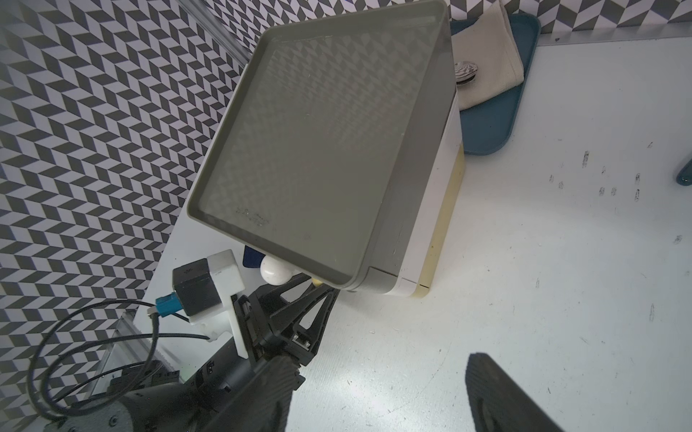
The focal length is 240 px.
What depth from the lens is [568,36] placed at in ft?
1.133

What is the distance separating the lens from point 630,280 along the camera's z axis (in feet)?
0.831

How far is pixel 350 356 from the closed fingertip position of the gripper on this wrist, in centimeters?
28.6

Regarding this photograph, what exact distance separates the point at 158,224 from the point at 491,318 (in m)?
0.769

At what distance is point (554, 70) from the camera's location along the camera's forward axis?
1.109ft

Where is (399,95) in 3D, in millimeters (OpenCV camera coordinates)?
(24, -82, 162)

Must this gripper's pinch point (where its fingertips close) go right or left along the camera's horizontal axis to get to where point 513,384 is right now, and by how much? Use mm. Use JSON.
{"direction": "right", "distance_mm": 45}

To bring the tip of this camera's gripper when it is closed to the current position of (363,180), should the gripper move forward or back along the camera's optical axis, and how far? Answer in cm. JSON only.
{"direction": "forward", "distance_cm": 6.2}

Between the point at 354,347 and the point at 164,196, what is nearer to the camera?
the point at 354,347

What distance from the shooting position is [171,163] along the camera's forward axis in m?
0.617

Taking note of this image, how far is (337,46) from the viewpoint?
19.8cm

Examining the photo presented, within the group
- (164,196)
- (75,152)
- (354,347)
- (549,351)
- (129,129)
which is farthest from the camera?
(164,196)

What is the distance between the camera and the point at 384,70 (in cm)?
17.3

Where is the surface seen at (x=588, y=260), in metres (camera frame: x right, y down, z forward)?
(0.252, 0.035, 0.272)

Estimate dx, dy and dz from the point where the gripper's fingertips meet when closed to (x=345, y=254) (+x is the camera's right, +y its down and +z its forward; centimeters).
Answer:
(-1.1, -3.4, 5.5)

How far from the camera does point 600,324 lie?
0.833ft

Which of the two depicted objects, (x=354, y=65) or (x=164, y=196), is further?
(x=164, y=196)

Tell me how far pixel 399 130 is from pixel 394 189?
3.5 cm

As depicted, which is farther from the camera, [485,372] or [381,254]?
[381,254]

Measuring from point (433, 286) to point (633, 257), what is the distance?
0.691 ft

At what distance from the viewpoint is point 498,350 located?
284mm

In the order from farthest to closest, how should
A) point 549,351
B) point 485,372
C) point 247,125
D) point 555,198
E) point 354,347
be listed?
point 354,347 → point 555,198 → point 549,351 → point 247,125 → point 485,372

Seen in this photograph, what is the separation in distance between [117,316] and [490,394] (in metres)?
0.853

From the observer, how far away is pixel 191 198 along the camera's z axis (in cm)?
22.1

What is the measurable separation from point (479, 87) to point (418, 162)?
0.263 m

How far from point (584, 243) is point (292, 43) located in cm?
36.7

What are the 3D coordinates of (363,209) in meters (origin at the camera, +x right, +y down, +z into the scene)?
(0.000, -0.009, 0.151)
